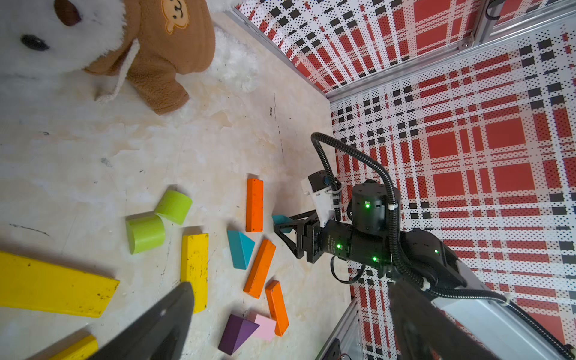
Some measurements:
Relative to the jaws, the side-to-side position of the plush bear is 14 cm to the left.
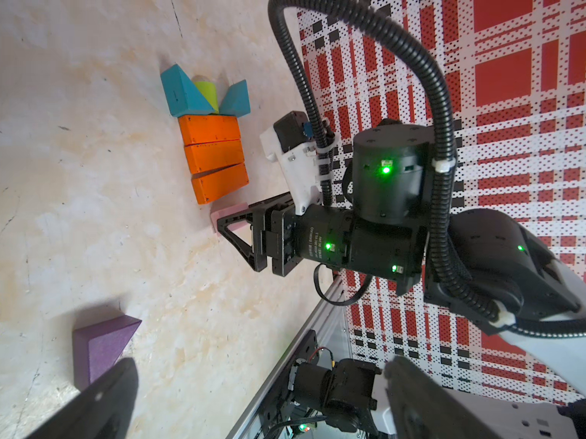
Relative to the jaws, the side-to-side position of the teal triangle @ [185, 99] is 8 cm to the left.
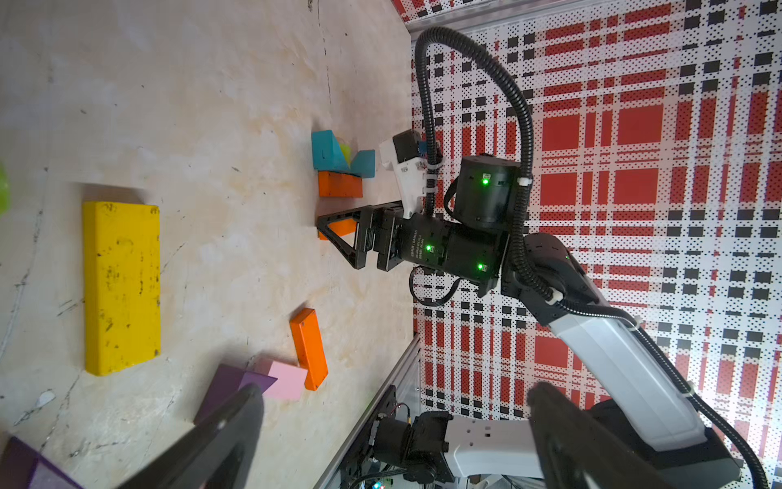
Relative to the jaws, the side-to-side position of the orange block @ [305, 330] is 10 cm to the left.
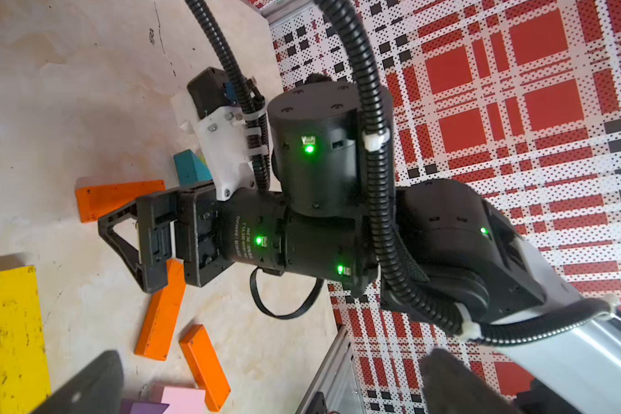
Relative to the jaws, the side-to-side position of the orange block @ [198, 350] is 8 cm to the left.
